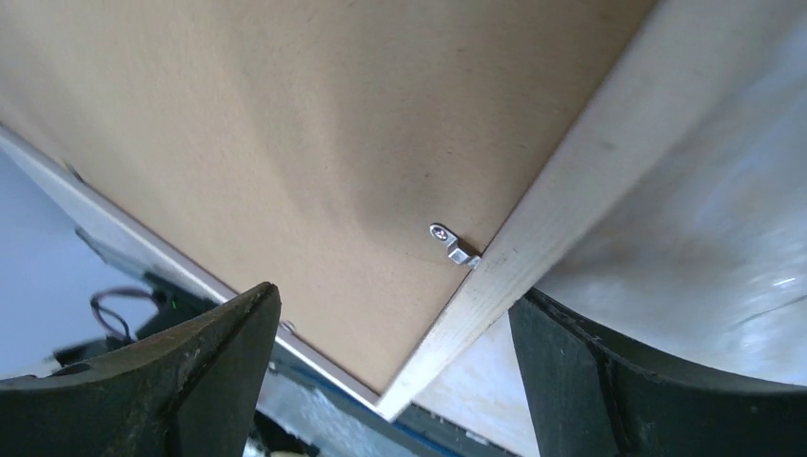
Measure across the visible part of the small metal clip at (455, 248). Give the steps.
Physical size ≈ 2.1 cm
Edges: (429, 227), (476, 266)
Apparent size = √((476 - 429)² + (266 - 227)²) = 61 px
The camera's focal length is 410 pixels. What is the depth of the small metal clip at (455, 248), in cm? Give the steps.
Depth = focal length × physical size / apparent size = 410 × 2.1 / 61 = 14.1 cm
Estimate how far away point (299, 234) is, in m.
0.207
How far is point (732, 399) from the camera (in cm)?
4.9
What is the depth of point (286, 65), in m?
0.129
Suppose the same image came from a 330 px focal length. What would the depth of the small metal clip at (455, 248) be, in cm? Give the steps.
Depth = focal length × physical size / apparent size = 330 × 2.1 / 61 = 11.4 cm
